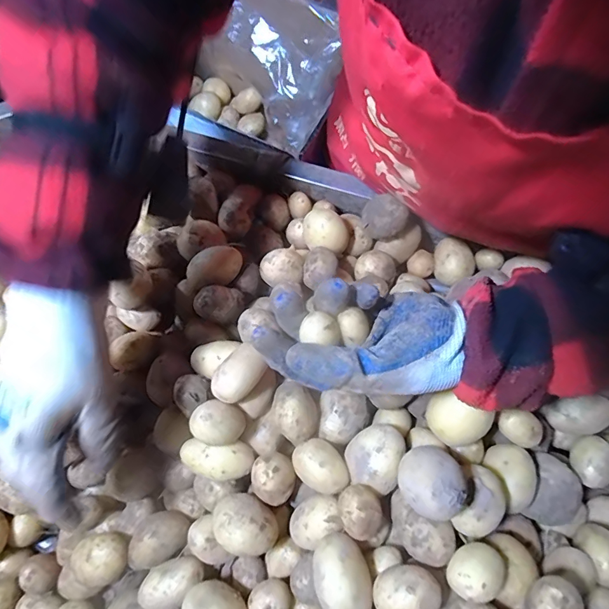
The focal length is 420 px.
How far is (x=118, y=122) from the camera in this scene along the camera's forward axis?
0.900 ft

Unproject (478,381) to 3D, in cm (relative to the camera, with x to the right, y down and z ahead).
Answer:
(11.3, 5.0, 26.8)

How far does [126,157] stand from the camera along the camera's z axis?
11.12 inches

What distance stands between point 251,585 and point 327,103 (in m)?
0.651

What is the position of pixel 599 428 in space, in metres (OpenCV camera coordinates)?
(0.274, 0.115, 0.386)

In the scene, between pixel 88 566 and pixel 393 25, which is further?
pixel 88 566

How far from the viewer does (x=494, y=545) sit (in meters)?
0.326

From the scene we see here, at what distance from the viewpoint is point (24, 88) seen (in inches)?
9.81

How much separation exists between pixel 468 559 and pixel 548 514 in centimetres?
10.5

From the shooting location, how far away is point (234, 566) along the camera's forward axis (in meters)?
0.373

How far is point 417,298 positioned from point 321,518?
191 mm

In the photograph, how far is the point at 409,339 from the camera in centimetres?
27.9

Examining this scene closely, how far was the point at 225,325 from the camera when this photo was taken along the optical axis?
429mm

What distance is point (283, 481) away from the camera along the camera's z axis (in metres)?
0.348

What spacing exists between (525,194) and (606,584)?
32.8 cm

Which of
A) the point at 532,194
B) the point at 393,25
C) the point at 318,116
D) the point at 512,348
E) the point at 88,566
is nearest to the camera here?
the point at 393,25

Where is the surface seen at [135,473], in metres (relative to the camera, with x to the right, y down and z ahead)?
(-0.156, 0.156, 0.384)

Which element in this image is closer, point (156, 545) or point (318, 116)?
point (156, 545)

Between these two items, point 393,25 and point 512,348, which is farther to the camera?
point 512,348

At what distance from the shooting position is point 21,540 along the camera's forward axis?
0.413 metres

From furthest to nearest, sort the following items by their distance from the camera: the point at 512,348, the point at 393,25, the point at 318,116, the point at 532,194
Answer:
the point at 318,116, the point at 512,348, the point at 532,194, the point at 393,25

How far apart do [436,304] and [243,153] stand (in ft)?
1.051

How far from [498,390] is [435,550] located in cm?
13.3
